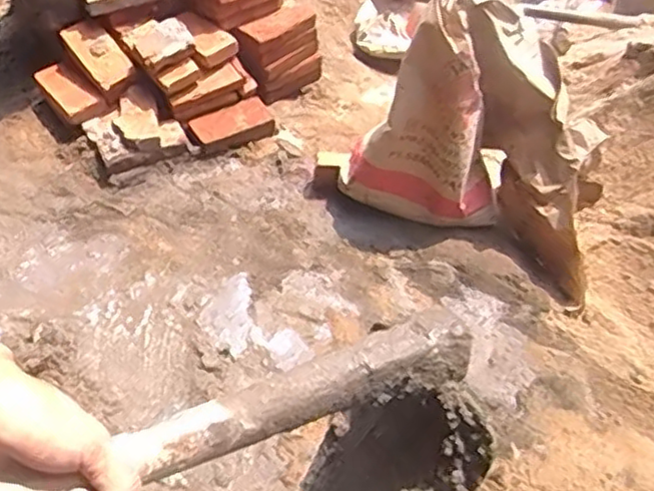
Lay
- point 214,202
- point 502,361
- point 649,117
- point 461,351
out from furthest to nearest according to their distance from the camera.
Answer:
1. point 649,117
2. point 214,202
3. point 502,361
4. point 461,351

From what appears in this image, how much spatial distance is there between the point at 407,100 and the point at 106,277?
688mm

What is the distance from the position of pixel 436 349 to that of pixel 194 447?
0.668ft

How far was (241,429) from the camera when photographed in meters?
0.471

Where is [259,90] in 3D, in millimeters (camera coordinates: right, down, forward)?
(-164, -377, 1655)

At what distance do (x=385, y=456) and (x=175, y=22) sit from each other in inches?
44.62

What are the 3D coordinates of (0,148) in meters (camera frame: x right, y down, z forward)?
(-0.733, -0.217, 1.518)

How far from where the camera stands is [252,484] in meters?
1.060

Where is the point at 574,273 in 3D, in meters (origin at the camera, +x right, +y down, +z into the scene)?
(0.504, 0.056, 1.413)

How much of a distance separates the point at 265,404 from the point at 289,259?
938 millimetres

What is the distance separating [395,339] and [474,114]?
0.837 m

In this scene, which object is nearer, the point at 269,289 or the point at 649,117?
the point at 269,289

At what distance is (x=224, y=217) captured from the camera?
57.75 inches

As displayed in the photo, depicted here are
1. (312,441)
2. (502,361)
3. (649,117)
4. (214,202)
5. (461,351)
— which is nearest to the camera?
(461,351)

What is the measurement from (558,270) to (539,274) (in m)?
0.045

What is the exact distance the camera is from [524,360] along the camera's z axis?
131.4 cm

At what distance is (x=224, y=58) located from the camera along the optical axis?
61.01 inches

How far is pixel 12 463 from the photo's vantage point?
1.305 ft

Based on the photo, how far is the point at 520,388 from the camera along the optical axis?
50.27 inches

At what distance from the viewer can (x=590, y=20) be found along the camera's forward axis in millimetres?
2030

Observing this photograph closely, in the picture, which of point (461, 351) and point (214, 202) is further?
point (214, 202)

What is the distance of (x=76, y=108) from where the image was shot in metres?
1.493

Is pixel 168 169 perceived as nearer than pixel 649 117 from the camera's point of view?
Yes
